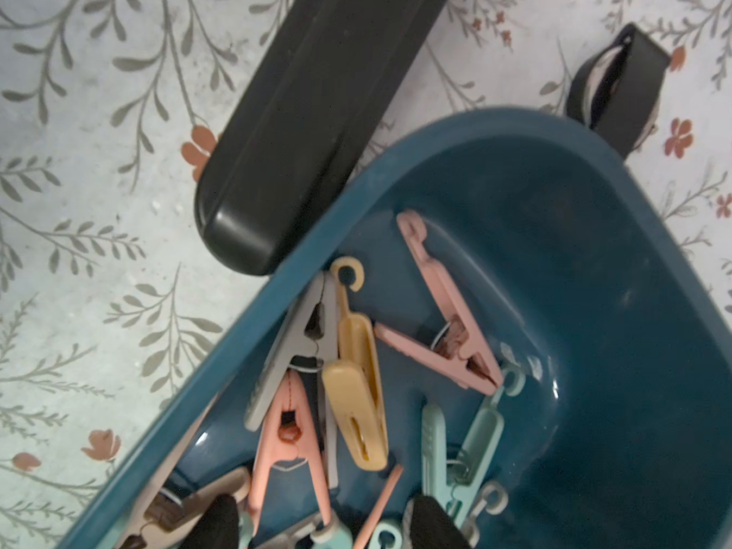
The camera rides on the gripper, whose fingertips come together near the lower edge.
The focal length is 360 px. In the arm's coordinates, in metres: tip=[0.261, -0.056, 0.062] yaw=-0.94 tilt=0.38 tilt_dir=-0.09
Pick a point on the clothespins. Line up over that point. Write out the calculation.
Clothespins: at (292, 437)
Where the gripper would land: (300, 440)
Error right in the image: about -0.002 m
Error up in the image: about 0.000 m
Image right, in the arm's axes = (cos(yaw), sin(yaw)) = (cos(-0.94), sin(-0.94)) = (0.590, -0.808)
Image up, in the arm's axes = (-sin(yaw), cos(yaw)) = (0.808, 0.590)
Move = error right * image right + error up * image up = -0.002 * (0.590, -0.808) + 0.000 * (0.808, 0.590) = (-0.001, 0.002) m
New position = tip + move = (0.261, -0.056) + (-0.001, 0.002) = (0.260, -0.054) m
Length of the move = sqrt((-0.001)^2 + 0.002^2) = 0.002 m
Lined up before moving (within 0.02 m)? 0.002 < 0.02, so yes
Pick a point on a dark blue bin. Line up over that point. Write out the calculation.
Dark blue bin: at (625, 307)
Where the gripper would land: (300, 440)
Error right in the image: about 0.101 m
Error up in the image: about 0.047 m
Image right, in the arm's axes = (cos(yaw), sin(yaw)) = (cos(-0.94), sin(-0.94)) = (0.590, -0.808)
Image up, in the arm's axes = (-sin(yaw), cos(yaw)) = (0.808, 0.590)
Move = error right * image right + error up * image up = 0.101 * (0.590, -0.808) + 0.047 * (0.808, 0.590) = (0.098, -0.054) m
New position = tip + move = (0.261, -0.056) + (0.098, -0.054) = (0.359, -0.110) m
Length of the move = sqrt(0.098^2 + (-0.054)^2) = 0.112 m
Lined up before moving (within 0.02 m)? 0.112 >= 0.02, so no
